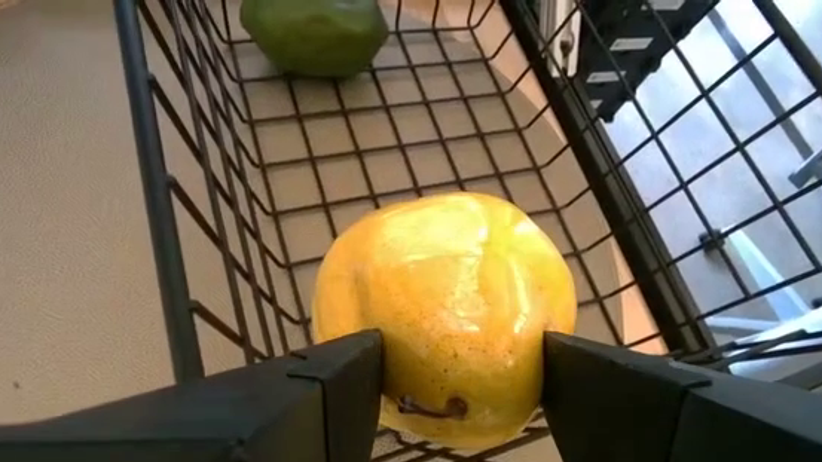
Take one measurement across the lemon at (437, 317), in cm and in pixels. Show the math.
Actual size ≈ 6.7 cm
Endpoints: (386, 427), (494, 197)
Apparent size = sqrt((494 - 386)^2 + (427 - 197)^2) = 254 px
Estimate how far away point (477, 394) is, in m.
0.108
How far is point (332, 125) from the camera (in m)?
0.275
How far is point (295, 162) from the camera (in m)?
0.260
